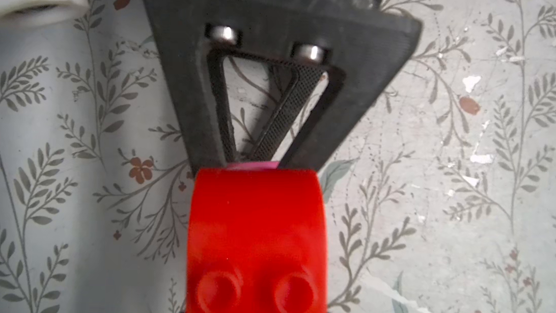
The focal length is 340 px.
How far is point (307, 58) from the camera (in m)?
0.10
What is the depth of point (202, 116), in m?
0.12
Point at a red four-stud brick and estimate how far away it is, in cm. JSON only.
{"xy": [254, 285], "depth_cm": 7.6}
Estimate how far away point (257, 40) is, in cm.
10.2
